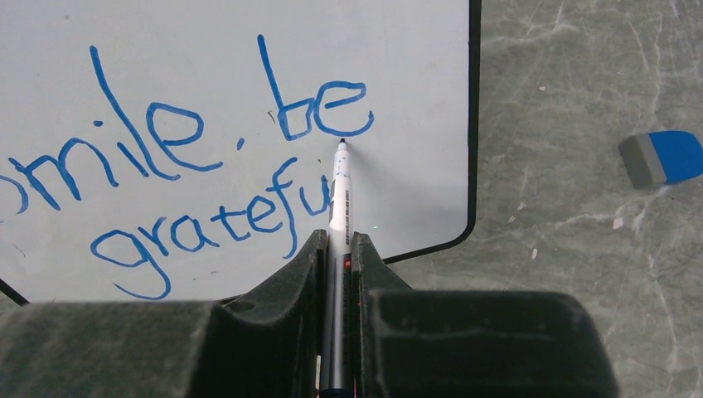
<question>Please tell me the depth of the spot at [503, 115] as seen from the camera. Report lengths in m. Use a full sentence.</question>
<answer>The camera is separated from the spot at [503, 115] by 0.320 meters.</answer>
<question>Which has the larger depth value, the spot at [544, 224] or the spot at [93, 225]? Use a full sentence.</question>
<answer>Of the spot at [544, 224] and the spot at [93, 225], the one farther from the camera is the spot at [544, 224].</answer>
<question>Compute the depth of the spot at [650, 106] in camera coordinates. Report lengths in m. Use a full sentence.</question>
<answer>The z-distance from the camera to the spot at [650, 106] is 0.320 meters.</answer>
<question>camera to the spot at [248, 167] distance pls
Report lengths in m. Use a full sentence.</question>
<answer>The spot at [248, 167] has a depth from the camera of 0.193 meters.</answer>
<question>Depth estimate for the spot at [682, 341], please. Report lengths in m. Use a full sentence.</question>
<answer>Looking through the camera, the spot at [682, 341] is about 0.263 meters away.</answer>
<question>What's the camera's distance to the spot at [507, 114] (m)? Use a full sentence.</question>
<answer>The camera depth at the spot at [507, 114] is 0.320 meters.</answer>
